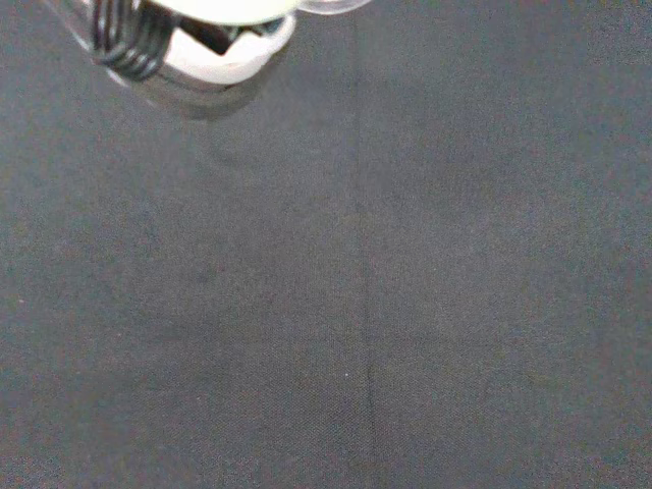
1. distance from camera to point [389, 354]?
A) 23.8cm
B) 11.0cm
A) 23.8cm
2. From the camera, how far is point [53, 177]?
A) 5.6cm
B) 12.3cm
C) 27.0cm
C) 27.0cm
3. How far away from the viewer does point [381, 57] sit?
A) 20.5cm
B) 32.5cm
B) 32.5cm
4. Does point [313, 331] fall at a range of less than 16cm from the camera?
A) Yes
B) No
B) No
5. Tell me which of point [360, 355] and point [620, 107] is more distant from the lens.
A) point [360, 355]
B) point [620, 107]
B) point [620, 107]
6. If you stretched a string from point [620, 107] straight to point [360, 355], how long would it be?
A) 6.4cm
B) 19.3cm
C) 3.7cm
D) 11.2cm
B) 19.3cm
7. Compute the depth of point [363, 120] in camera coordinates.
A) 8.4cm
B) 4.4cm
C) 15.9cm
D) 30.1cm
D) 30.1cm
